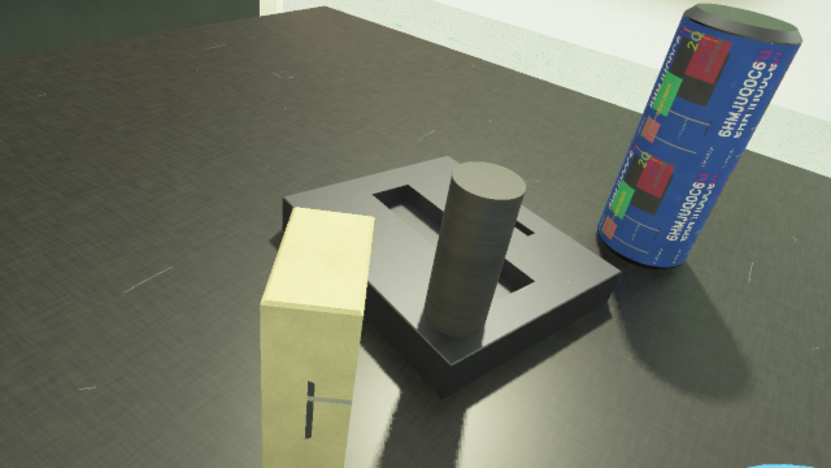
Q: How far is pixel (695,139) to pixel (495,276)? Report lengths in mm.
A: 137 mm
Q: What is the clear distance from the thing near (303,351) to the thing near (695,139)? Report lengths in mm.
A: 193 mm
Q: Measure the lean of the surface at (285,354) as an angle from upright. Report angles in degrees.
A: 0 degrees
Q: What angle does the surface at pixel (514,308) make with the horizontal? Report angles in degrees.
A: 0 degrees
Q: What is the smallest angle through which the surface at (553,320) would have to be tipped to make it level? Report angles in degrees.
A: 90 degrees
